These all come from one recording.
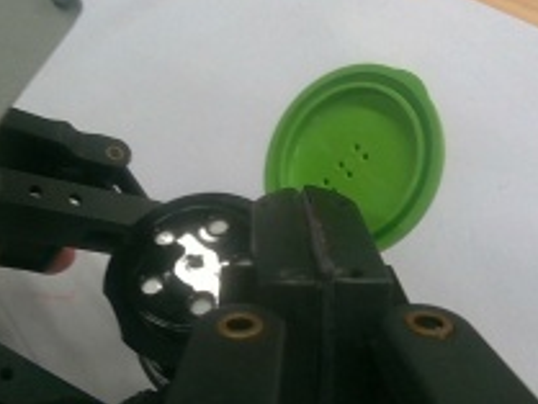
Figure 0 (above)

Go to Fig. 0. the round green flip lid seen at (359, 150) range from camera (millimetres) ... 125
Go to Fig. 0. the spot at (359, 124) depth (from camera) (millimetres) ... 123
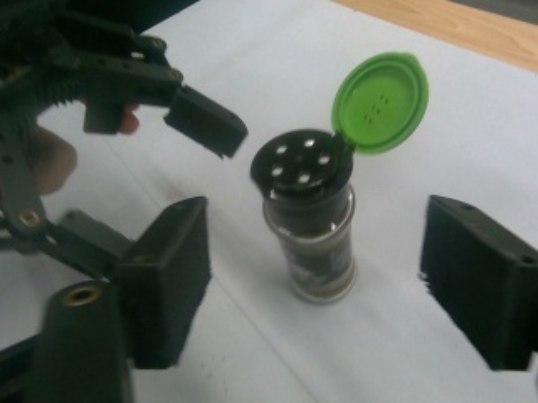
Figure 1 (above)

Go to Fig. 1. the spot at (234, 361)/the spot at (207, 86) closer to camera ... spot at (234, 361)
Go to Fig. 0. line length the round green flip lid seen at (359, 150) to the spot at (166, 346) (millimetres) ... 59
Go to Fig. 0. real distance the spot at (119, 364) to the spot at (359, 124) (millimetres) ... 143
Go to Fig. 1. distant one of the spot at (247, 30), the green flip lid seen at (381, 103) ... spot at (247, 30)
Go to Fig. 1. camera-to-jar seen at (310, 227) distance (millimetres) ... 149
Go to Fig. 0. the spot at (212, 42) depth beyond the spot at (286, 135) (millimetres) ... 197
